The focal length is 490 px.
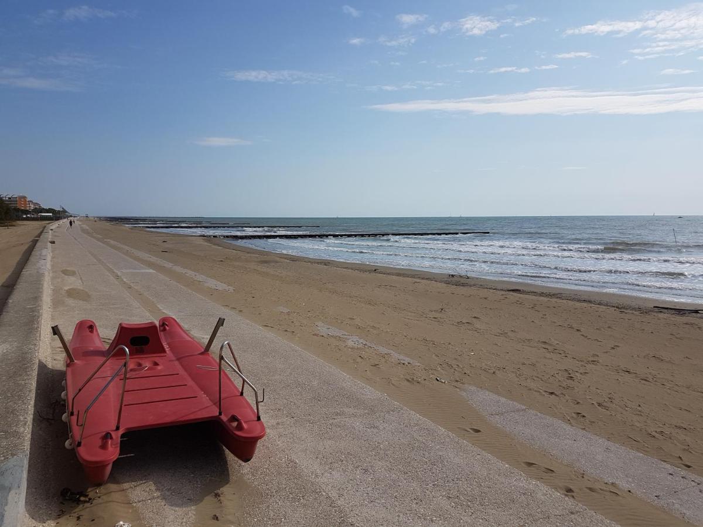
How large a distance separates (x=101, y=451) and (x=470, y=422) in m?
3.20

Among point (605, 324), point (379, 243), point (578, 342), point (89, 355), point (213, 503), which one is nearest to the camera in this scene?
point (213, 503)

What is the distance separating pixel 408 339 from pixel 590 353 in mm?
2897

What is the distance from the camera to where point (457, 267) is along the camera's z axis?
22.0 metres

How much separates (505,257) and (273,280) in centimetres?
1583

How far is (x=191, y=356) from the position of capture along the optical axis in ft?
16.0

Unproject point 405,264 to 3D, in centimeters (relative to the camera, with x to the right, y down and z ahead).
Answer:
(259, 7, 2367)

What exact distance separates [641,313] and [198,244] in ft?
101

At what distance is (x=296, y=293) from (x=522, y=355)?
22.3 ft

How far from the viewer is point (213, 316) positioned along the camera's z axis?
864cm

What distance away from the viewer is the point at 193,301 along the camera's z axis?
32.6 ft

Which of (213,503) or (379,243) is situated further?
(379,243)

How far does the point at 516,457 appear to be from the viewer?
403 cm

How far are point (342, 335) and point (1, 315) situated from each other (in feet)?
16.0

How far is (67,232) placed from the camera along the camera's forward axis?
1551 inches

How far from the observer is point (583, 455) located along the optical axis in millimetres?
4164

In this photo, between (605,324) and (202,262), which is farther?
(202,262)

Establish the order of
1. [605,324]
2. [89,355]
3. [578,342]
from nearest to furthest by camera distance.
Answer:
[89,355] → [578,342] → [605,324]

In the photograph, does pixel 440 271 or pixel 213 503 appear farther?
pixel 440 271

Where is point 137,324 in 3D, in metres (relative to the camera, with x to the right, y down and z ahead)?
(-2.18, 0.62, 5.00)

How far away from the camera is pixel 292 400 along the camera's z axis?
488cm

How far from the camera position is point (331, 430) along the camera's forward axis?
4.25 m

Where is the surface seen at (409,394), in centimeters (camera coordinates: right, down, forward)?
(64, 146, 545)
